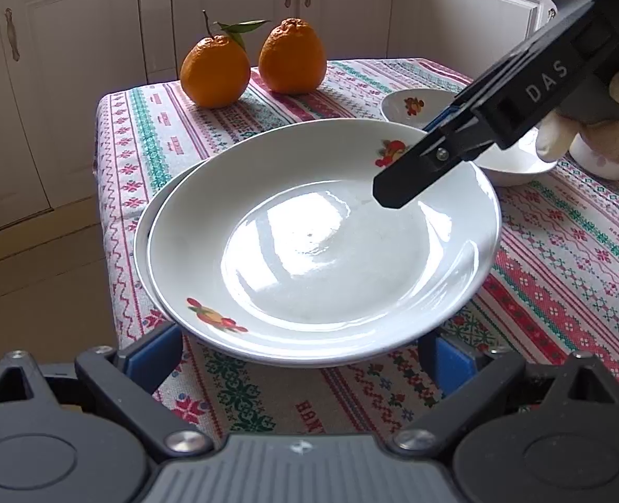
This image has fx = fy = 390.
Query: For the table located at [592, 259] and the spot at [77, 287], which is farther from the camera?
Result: the spot at [77, 287]
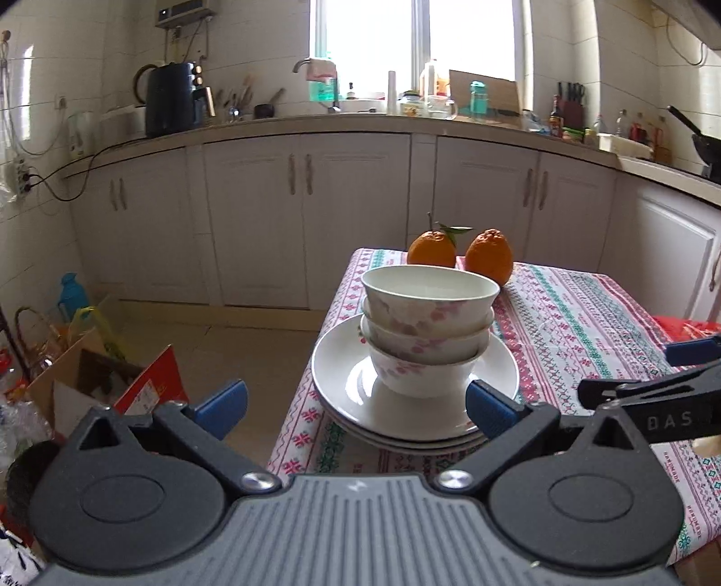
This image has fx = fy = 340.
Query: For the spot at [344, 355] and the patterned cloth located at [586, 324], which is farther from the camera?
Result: the patterned cloth located at [586, 324]
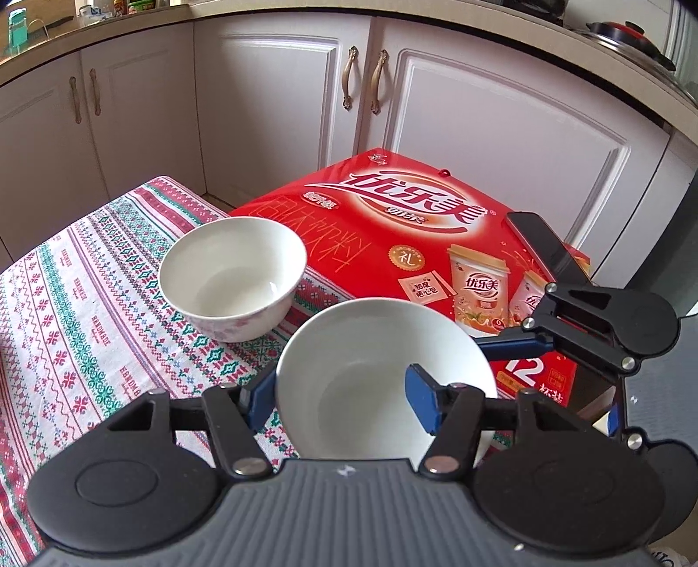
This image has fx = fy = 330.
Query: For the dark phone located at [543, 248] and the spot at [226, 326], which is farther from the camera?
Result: the dark phone located at [543, 248]
